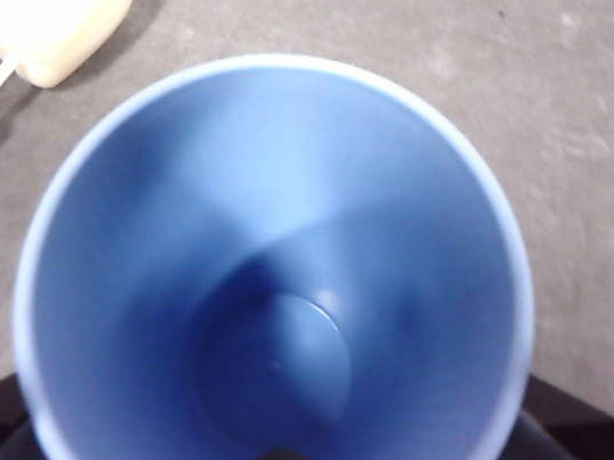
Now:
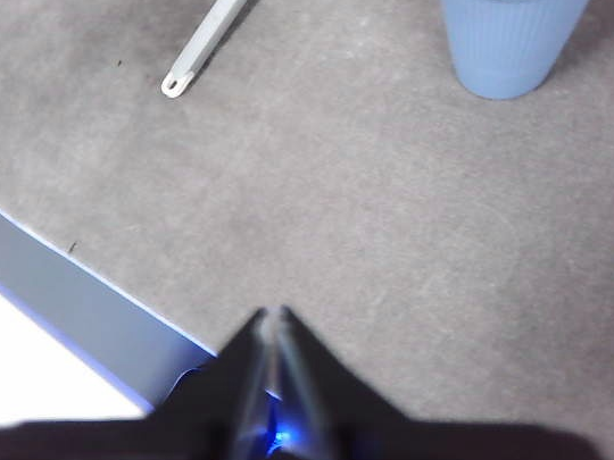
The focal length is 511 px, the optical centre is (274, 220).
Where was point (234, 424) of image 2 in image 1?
on the gripper
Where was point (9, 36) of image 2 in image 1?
out of view
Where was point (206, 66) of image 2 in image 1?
out of view
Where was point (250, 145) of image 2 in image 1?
out of view
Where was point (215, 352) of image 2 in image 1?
out of view
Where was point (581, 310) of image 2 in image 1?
out of view
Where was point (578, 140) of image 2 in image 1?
out of view
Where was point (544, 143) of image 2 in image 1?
out of view
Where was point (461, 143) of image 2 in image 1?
out of view
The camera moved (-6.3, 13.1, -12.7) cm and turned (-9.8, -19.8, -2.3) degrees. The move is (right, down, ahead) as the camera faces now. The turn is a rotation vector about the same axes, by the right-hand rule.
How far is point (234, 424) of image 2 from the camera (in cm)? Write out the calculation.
Match in image 1: it moves with the camera, so can't triangulate
Depth ≈ 7.0 cm
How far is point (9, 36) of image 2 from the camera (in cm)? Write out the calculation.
Match in image 1: out of view, so can't triangulate
Depth ≈ 47.9 cm
